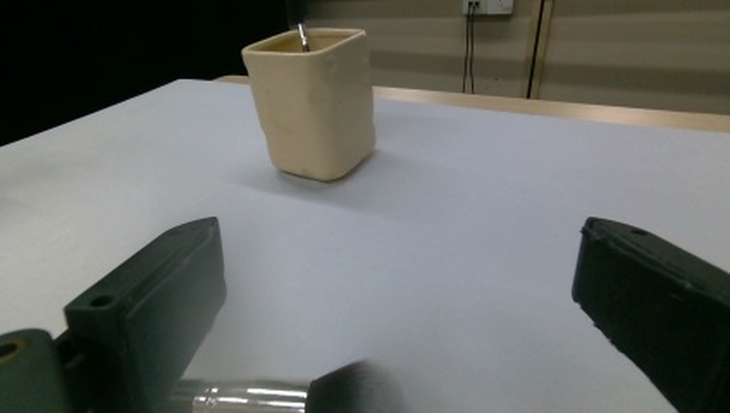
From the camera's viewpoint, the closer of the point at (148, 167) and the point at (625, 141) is the point at (625, 141).
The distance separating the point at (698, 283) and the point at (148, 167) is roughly 43 centimeters.
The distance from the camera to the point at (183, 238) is 8 centimeters.
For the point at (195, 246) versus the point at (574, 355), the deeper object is the point at (574, 355).
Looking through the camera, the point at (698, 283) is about 6 centimeters away.
